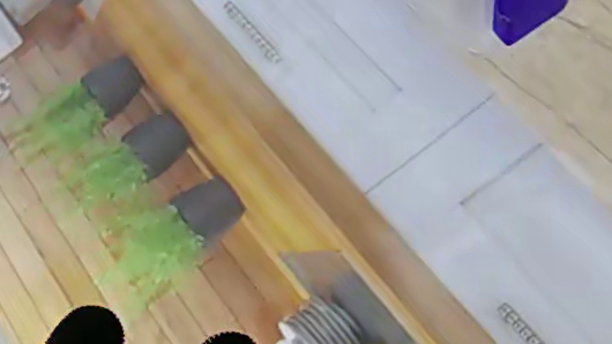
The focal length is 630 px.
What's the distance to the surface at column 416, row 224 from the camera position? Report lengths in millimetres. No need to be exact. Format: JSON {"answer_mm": 537}
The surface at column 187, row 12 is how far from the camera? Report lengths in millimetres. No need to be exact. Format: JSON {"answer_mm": 620}
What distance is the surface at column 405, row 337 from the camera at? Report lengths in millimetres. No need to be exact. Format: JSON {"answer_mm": 506}
